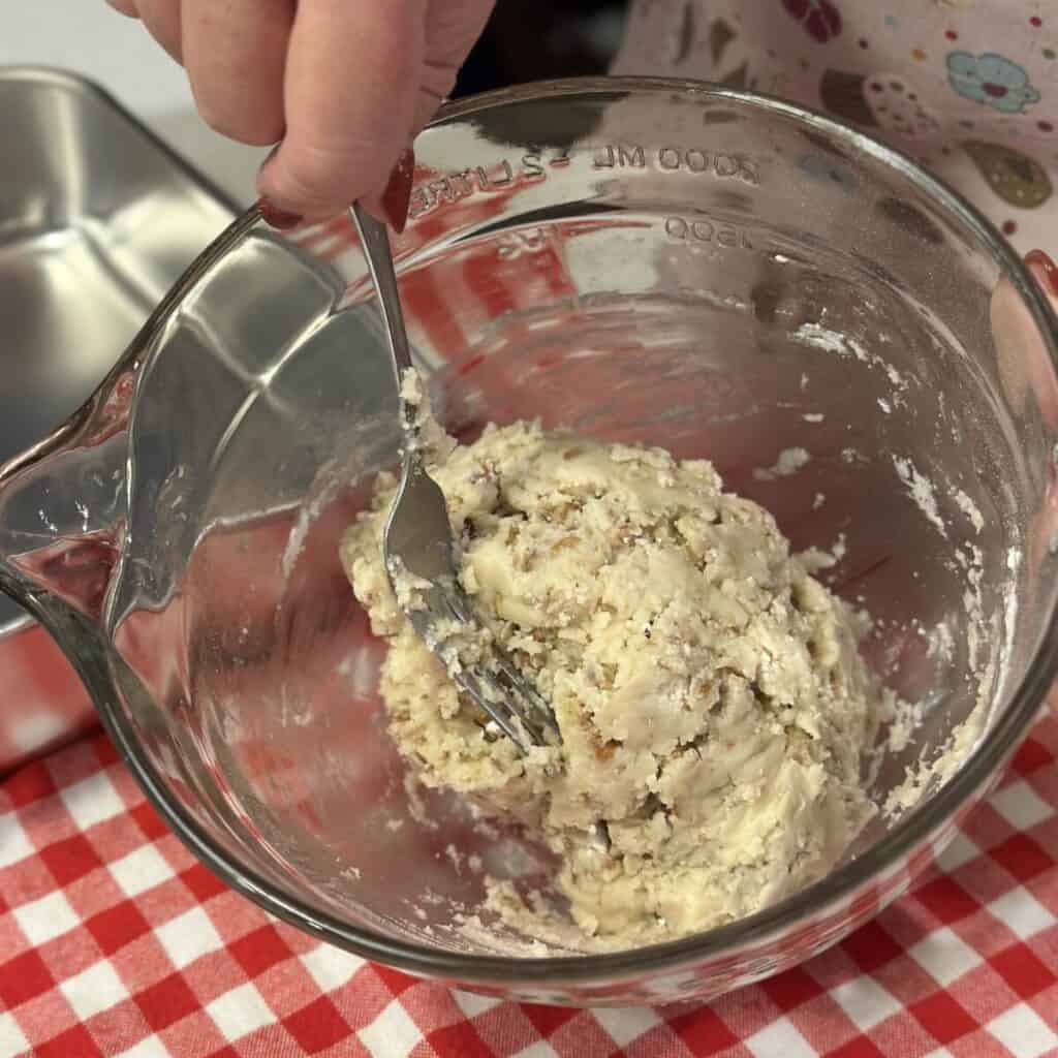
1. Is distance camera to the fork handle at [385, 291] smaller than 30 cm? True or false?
False.
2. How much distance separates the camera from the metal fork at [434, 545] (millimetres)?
Looks like 461 mm.
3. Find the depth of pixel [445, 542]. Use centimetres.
Looks like 46.2 cm.
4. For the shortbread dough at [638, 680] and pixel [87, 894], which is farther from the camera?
Pixel [87, 894] lies farther out.
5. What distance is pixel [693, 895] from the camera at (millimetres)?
447 mm from the camera.
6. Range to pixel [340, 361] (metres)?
Roughly 0.488 m.
